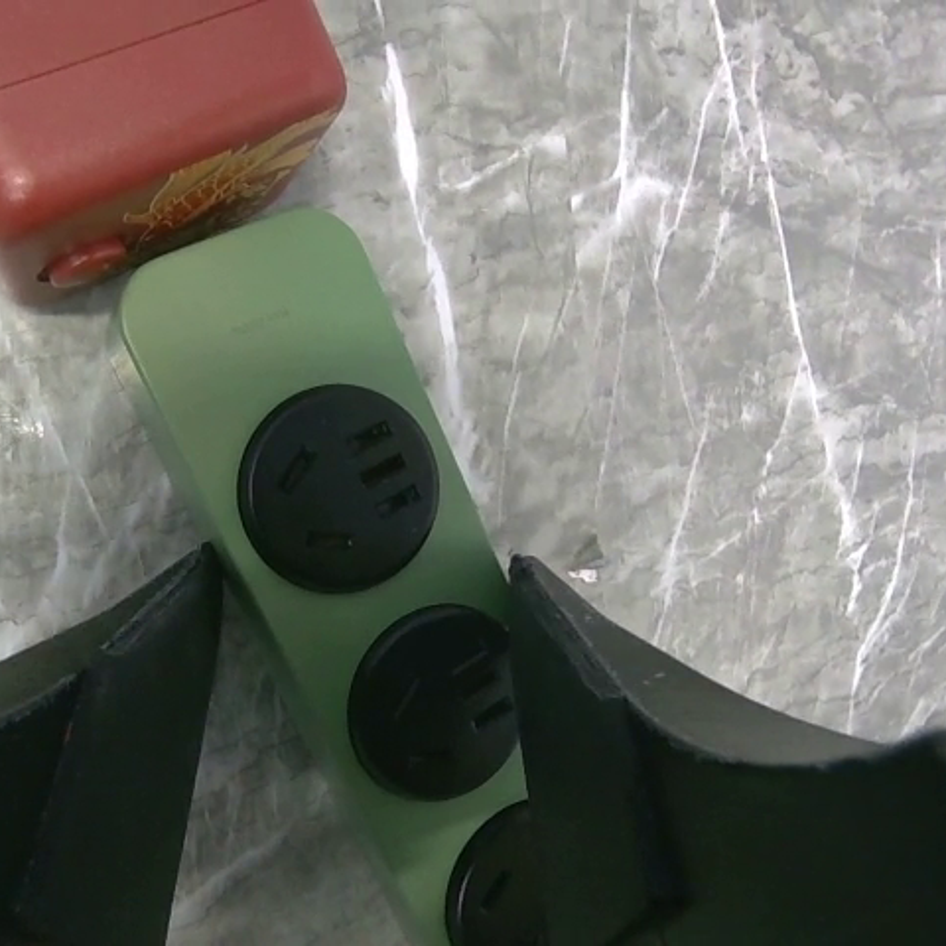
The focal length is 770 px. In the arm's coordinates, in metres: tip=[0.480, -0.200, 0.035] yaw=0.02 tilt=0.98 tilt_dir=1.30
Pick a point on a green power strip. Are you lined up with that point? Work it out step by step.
Green power strip: at (267, 314)
Spot straight below the gripper: (366, 569)
Gap right in the picture ≈ -0.024 m
Gap up in the picture ≈ 0.043 m
Picture right, in the arm's axes = (cos(yaw), sin(yaw)) = (cos(0.02), sin(0.02)) = (1.000, 0.020)
Picture up, in the arm's axes = (-sin(yaw), cos(yaw)) = (-0.020, 1.000)
Move = gap right · picture right + gap up · picture up = -0.024 · (1.000, 0.020) + 0.043 · (-0.020, 1.000) = (-0.025, 0.043) m
Target = tip + move = (0.480, -0.200) + (-0.025, 0.043) = (0.455, -0.157) m
Distance to move = √((-0.025)² + 0.043²) = 0.050 m
Lined up (within 0.02 m)? 0.050 ≥ 0.02, so no
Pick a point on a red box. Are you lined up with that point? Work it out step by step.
Red box: at (95, 136)
Spot straight below the gripper: (366, 569)
Gap right in the picture ≈ -0.052 m
Gap up in the picture ≈ 0.058 m
Picture right, in the arm's axes = (cos(yaw), sin(yaw)) = (cos(0.02), sin(0.02)) = (1.000, 0.020)
Picture up, in the arm's axes = (-sin(yaw), cos(yaw)) = (-0.020, 1.000)
Move = gap right · picture right + gap up · picture up = -0.052 · (1.000, 0.020) + 0.058 · (-0.020, 1.000) = (-0.053, 0.057) m
Target = tip + move = (0.480, -0.200) + (-0.053, 0.057) = (0.427, -0.143) m
Distance to move = √((-0.053)² + 0.057²) = 0.078 m
Lined up (within 0.02 m)? 0.078 ≥ 0.02, so no
